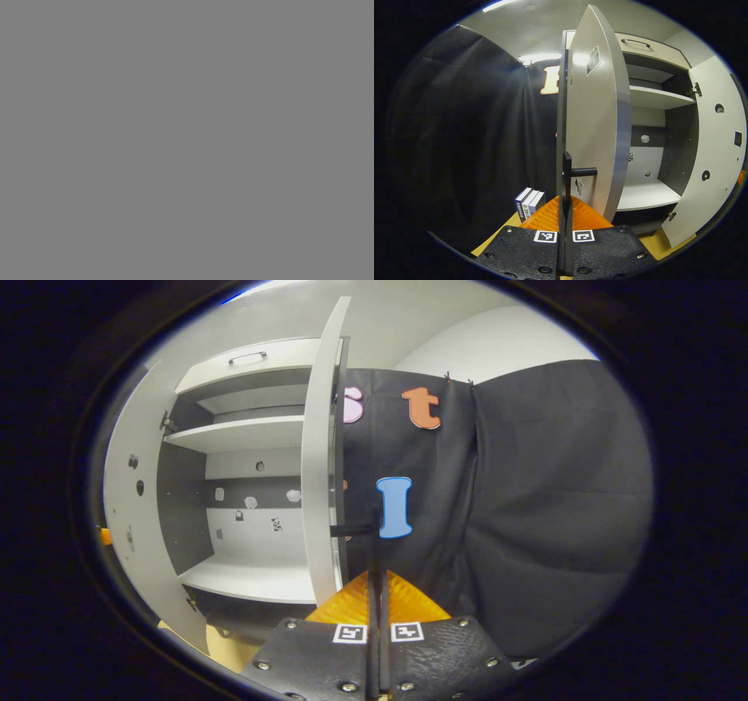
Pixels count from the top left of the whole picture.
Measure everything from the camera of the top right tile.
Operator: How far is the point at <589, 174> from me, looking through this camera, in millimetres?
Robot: 126 mm from the camera.
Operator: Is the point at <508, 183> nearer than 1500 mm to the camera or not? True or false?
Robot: true
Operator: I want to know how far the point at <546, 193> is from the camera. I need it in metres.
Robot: Its depth is about 1.023 m.
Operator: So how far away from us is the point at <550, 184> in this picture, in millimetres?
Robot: I'd estimate 1015 mm.
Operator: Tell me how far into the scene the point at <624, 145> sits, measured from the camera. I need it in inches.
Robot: The depth is 3.7 in.
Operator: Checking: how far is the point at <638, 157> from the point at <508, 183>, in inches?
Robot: Around 35.5 in.
